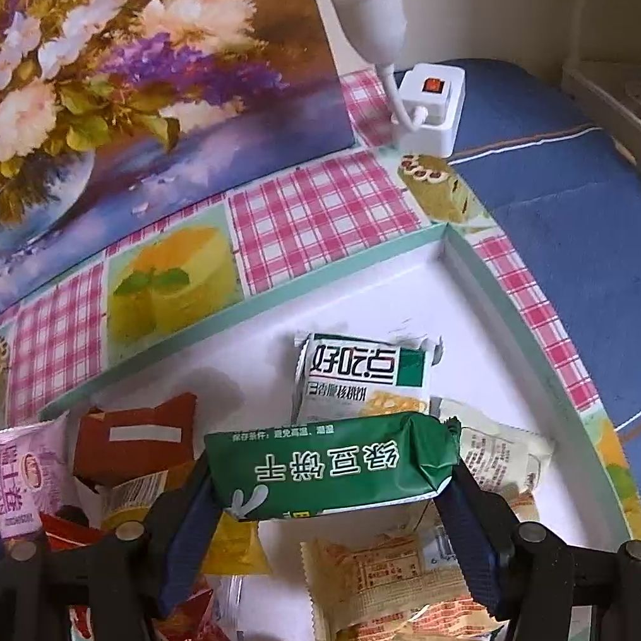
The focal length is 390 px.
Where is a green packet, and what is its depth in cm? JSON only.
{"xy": [311, 469], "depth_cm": 10.0}
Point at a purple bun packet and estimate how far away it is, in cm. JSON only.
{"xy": [29, 478], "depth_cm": 13.6}
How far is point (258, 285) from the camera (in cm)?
24.7
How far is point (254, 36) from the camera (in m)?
0.203
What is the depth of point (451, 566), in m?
0.110
